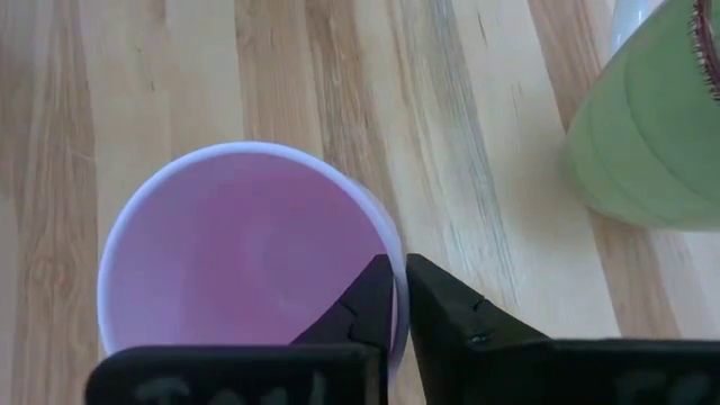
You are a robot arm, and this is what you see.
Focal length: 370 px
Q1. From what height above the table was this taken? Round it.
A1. About 19 centimeters.

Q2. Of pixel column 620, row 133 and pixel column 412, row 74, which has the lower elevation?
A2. Pixel column 412, row 74.

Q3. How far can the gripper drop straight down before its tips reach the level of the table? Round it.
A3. About 8 centimeters.

